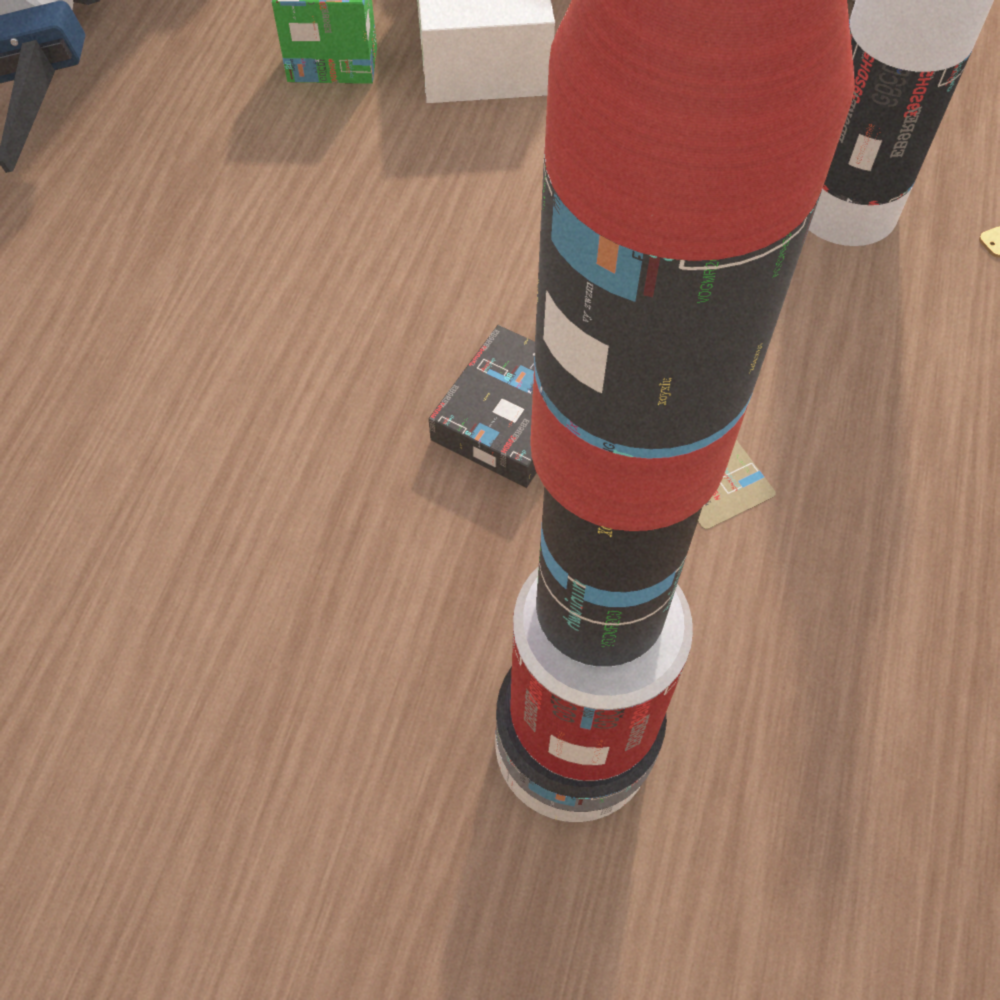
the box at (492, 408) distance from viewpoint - 27.3 inches
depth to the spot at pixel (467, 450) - 27.5 inches
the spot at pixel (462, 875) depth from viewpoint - 22.8 inches
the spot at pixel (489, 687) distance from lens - 24.8 inches
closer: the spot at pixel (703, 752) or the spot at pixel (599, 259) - the spot at pixel (599, 259)
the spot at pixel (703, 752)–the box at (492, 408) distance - 9.5 inches
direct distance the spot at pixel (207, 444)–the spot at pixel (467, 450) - 6.6 inches
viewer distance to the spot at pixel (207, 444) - 28.0 inches
